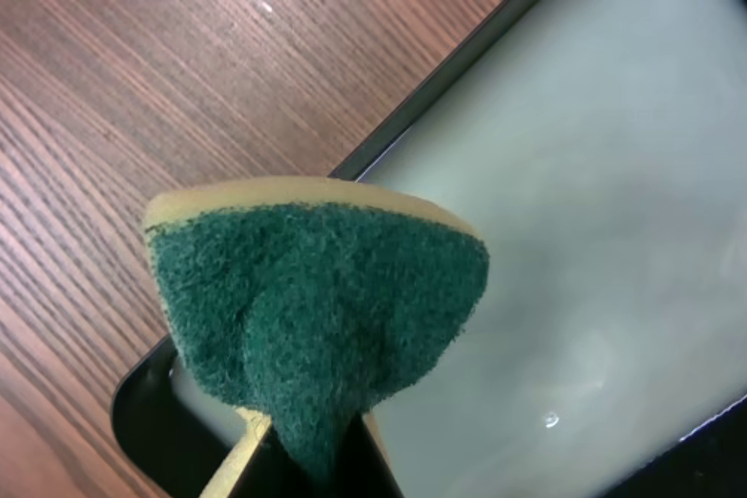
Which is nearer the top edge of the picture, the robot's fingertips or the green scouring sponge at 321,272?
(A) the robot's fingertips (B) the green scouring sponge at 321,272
B

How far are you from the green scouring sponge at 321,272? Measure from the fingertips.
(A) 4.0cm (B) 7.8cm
A

